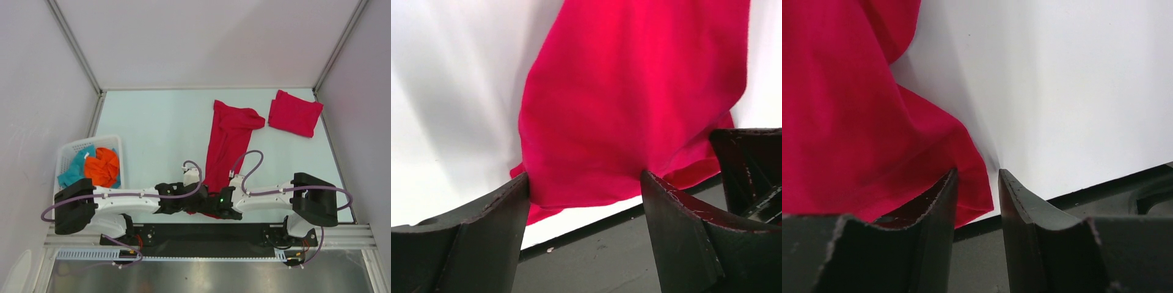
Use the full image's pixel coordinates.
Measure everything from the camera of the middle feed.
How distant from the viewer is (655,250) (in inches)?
4.68

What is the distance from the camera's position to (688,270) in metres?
0.079

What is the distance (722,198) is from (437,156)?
0.798 feet

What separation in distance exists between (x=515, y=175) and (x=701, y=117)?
0.130 meters

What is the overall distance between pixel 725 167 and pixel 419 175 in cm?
20.9

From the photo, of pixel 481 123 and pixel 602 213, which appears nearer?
pixel 481 123

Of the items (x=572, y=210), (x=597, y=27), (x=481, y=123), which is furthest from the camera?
(x=572, y=210)

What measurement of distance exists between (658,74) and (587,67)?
43 millimetres

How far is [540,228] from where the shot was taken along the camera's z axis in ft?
0.610

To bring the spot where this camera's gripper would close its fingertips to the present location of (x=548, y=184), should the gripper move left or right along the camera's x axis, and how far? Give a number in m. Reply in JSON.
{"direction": "left", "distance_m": 0.022}

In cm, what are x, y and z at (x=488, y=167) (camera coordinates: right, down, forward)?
(-6.7, 1.3, 15.8)

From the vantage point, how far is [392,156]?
14.0 cm

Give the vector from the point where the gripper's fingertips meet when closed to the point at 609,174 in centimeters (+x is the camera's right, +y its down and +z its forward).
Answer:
(1.5, -0.1, 0.3)

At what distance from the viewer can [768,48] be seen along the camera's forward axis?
0.194 m

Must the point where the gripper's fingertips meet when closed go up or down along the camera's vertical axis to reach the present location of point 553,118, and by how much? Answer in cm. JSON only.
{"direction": "up", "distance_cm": 3.5}

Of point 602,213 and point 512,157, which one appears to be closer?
point 512,157

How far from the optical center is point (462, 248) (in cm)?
6.7

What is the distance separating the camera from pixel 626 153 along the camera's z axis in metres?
0.150

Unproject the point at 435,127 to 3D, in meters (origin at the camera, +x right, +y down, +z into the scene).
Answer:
(-0.092, -0.013, 0.142)

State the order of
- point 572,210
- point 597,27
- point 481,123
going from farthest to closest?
point 572,210, point 481,123, point 597,27

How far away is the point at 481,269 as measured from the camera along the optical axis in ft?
0.258

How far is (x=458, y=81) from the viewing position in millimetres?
138

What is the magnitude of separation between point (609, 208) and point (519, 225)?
0.317 ft

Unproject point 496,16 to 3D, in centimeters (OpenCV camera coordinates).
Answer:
(-5.2, -7.4, 13.3)

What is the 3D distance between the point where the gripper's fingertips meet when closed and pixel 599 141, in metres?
0.024

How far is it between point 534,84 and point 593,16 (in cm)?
4.7
